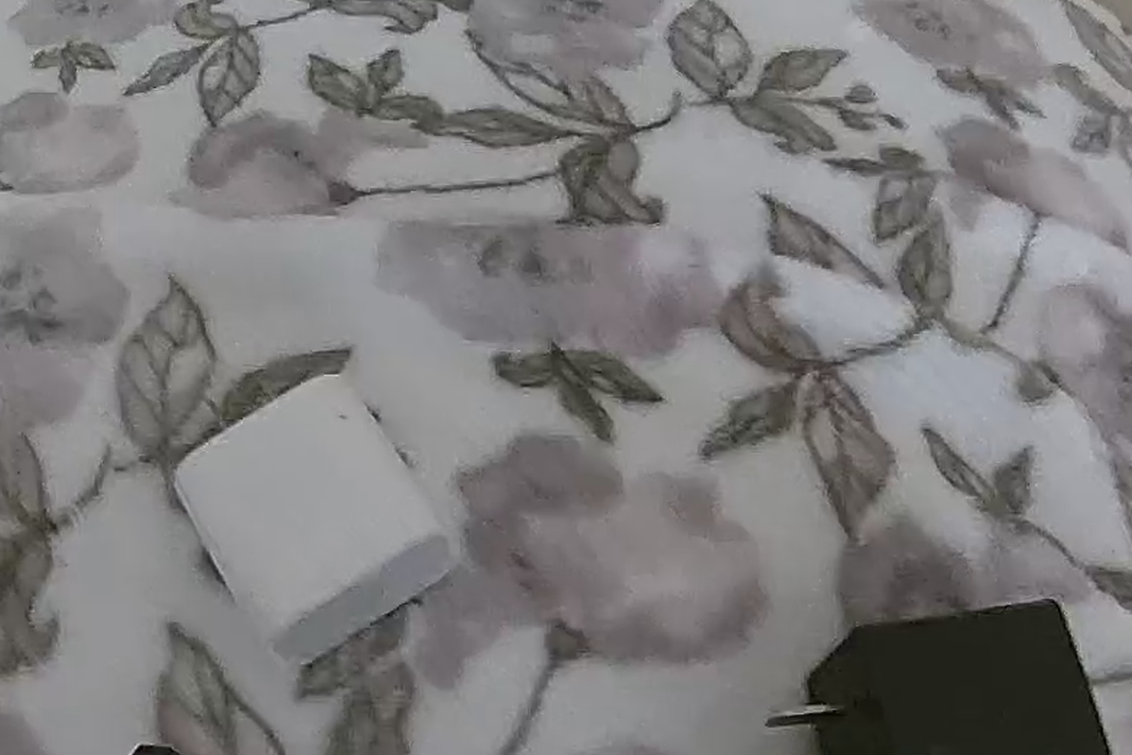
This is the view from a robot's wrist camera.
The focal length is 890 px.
Question: Find the true width of the white charger block.
a: 4.1 centimeters
b: 6.1 centimeters
Answer: a: 4.1 centimeters

Question: Which one is less deep in the scene, the floral bedspread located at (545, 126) or the black plug adapter?
a: the black plug adapter
b: the floral bedspread
Answer: a: the black plug adapter

Question: The white charger block — depth?
a: 15.8 centimeters
b: 31.9 centimeters
c: 64.5 centimeters
d: 130.2 centimeters
Answer: a: 15.8 centimeters

